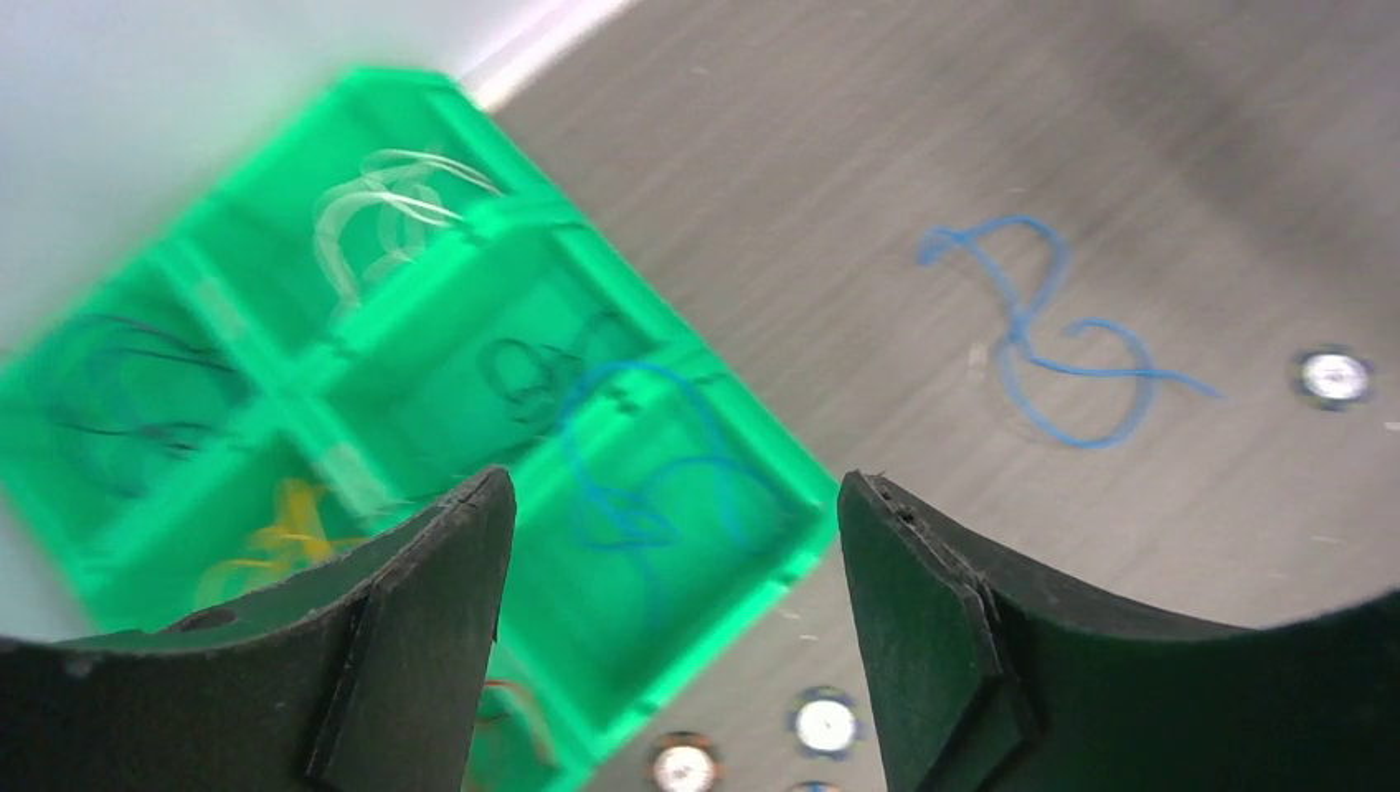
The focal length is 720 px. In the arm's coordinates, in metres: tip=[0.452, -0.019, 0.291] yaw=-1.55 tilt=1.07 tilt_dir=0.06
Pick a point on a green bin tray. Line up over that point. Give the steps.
Green bin tray: at (264, 391)
Spot straight below the gripper: (728, 520)
Offset right in the image ≈ -0.235 m
Offset up in the image ≈ 0.064 m
Image right, in the arm's axes = (cos(yaw), sin(yaw)) = (cos(-1.55), sin(-1.55)) = (0.021, -1.000)
Image up, in the arm's axes = (-sin(yaw), cos(yaw)) = (1.000, 0.021)
Move = offset right · image right + offset up · image up = -0.235 · (0.021, -1.000) + 0.064 · (1.000, 0.021) = (0.059, 0.236) m
Target = tip + move = (0.452, -0.019) + (0.059, 0.236) = (0.511, 0.217) m
Length of the move = √(0.059² + 0.236²) = 0.243 m
Lined up before the move (within 0.02 m)? 0.243 ≥ 0.02, so no
